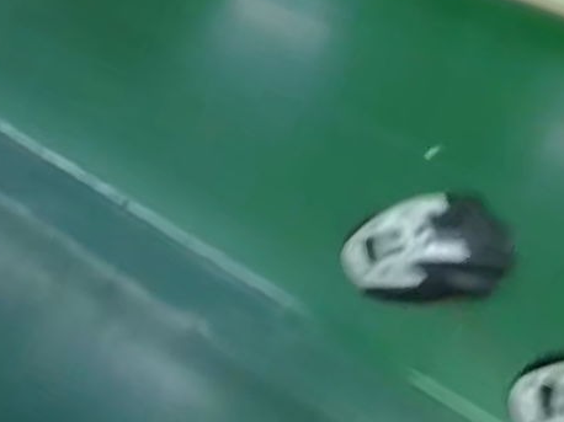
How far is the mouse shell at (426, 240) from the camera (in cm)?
55.9
